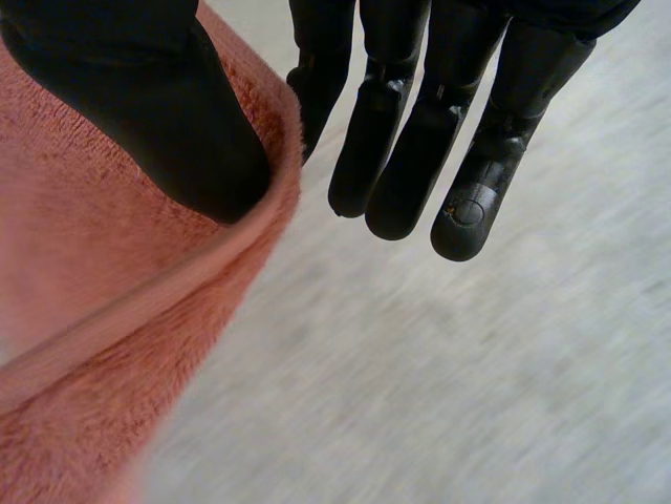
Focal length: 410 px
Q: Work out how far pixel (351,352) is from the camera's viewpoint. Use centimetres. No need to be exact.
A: About 56 centimetres from the camera.
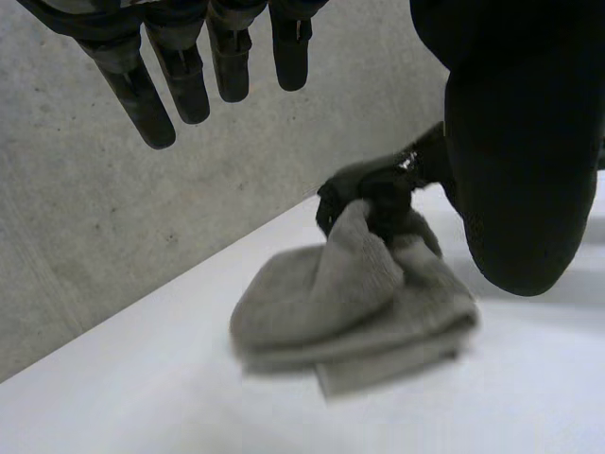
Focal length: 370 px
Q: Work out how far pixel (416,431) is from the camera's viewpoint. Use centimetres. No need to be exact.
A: About 27 centimetres from the camera.
